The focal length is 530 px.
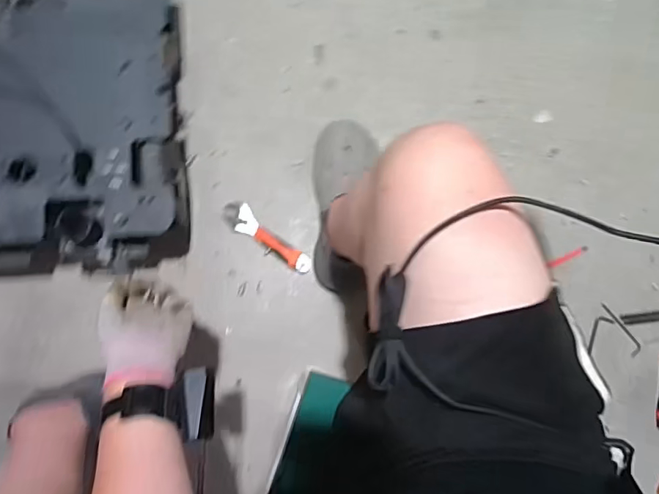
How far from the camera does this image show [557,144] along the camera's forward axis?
1013 millimetres

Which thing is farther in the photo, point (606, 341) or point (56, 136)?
point (606, 341)

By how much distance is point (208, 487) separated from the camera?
33.88 inches

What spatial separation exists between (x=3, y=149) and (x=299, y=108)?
1.608ft

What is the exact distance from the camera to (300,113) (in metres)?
1.013

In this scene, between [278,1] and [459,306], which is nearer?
[459,306]

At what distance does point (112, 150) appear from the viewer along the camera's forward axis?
0.785m

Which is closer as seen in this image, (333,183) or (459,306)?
(459,306)

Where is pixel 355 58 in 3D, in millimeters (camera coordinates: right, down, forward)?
(50, -365, 1015)

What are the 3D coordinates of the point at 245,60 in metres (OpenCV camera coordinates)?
(-0.157, -0.349, 0.990)

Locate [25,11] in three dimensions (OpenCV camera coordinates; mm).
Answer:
(-465, -361, 826)

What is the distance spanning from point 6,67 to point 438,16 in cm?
74.6

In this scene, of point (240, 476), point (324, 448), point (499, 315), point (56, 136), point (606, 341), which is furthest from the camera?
point (606, 341)

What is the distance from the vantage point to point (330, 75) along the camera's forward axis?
3.325 feet

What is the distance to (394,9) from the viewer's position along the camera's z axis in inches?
39.98

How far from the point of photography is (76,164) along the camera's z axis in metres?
0.800

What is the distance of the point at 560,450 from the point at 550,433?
1.5 cm

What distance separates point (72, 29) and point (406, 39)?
58.2 centimetres

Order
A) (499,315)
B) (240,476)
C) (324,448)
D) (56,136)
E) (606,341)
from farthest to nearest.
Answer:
(606,341)
(240,476)
(56,136)
(324,448)
(499,315)

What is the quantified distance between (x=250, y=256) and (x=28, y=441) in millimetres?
420

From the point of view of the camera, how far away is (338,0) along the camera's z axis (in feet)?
3.320

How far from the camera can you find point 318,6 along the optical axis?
3.317 feet

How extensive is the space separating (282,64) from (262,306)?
459mm
